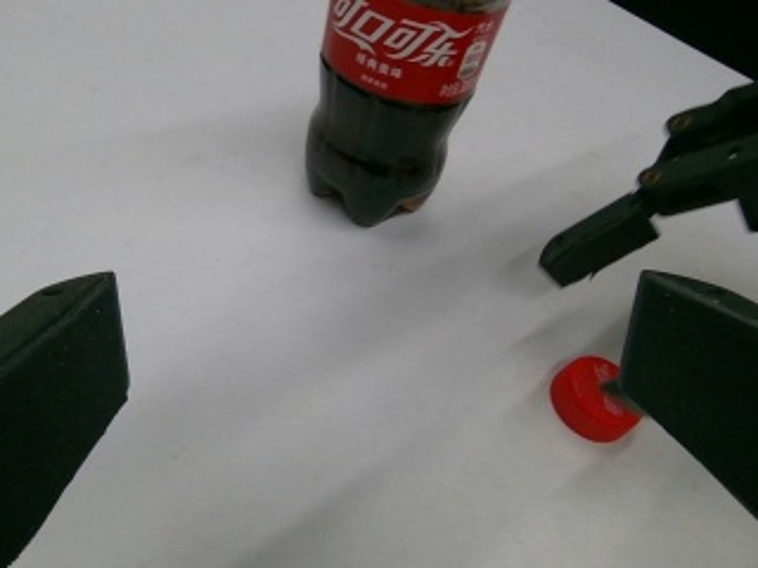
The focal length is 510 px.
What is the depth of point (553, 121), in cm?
31.9
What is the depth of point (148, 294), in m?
0.186
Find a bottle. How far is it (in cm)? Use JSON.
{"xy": [394, 107], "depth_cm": 18.2}
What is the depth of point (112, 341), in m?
0.085
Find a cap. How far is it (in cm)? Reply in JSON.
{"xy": [588, 398], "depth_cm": 17.9}
